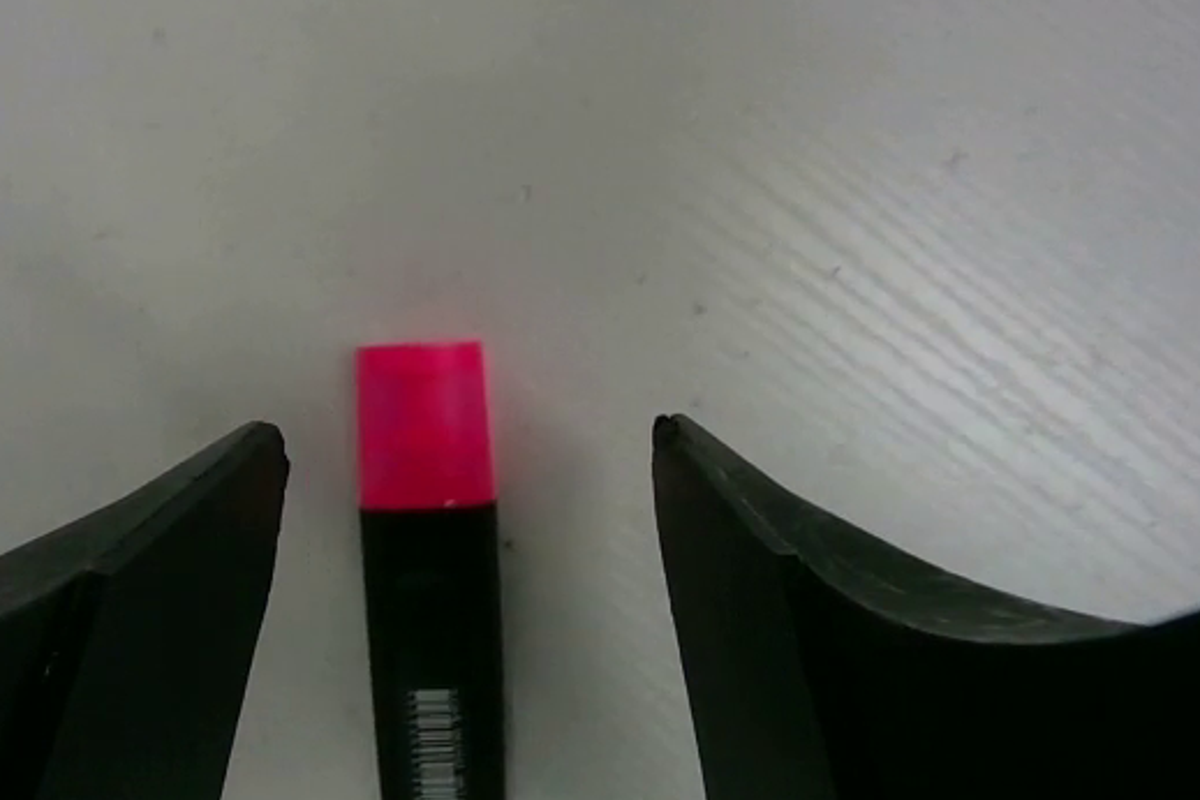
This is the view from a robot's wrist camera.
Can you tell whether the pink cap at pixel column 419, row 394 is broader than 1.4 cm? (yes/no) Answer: yes
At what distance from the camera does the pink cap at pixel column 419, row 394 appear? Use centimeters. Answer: Its depth is about 17 cm.
